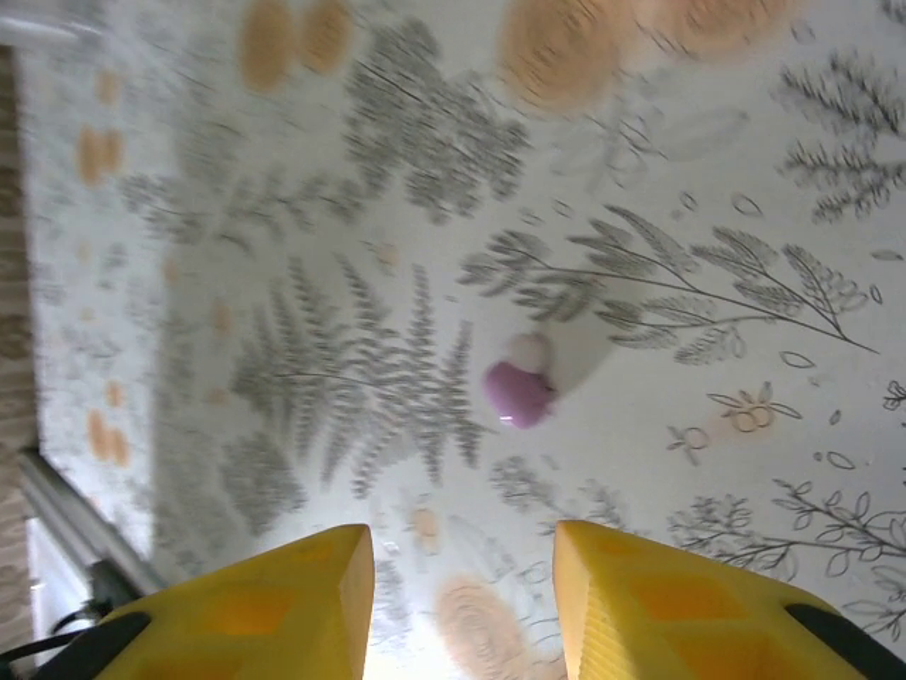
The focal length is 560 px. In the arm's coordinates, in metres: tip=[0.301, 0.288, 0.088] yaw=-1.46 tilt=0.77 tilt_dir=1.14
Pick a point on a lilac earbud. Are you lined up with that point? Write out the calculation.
Lilac earbud: pixel (520, 393)
Going straight down, the gripper lands at: (637, 452)
Error right in the image ≈ -0.029 m
Error up in the image ≈ 0.015 m
Image right, in the arm's axes = (cos(yaw), sin(yaw)) = (cos(-1.46), sin(-1.46)) = (0.111, -0.994)
Image up, in the arm's axes = (-sin(yaw), cos(yaw)) = (0.994, 0.111)
Move = error right × image right + error up × image up = -0.029 × (0.111, -0.994) + 0.015 × (0.994, 0.111) = (0.012, 0.030) m
New position = tip + move = (0.301, 0.288) + (0.012, 0.030) = (0.313, 0.318) m
Length of the move = √(0.012² + 0.030²) = 0.032 m
Lined up (within 0.02 m)? 0.032 ≥ 0.02, so no
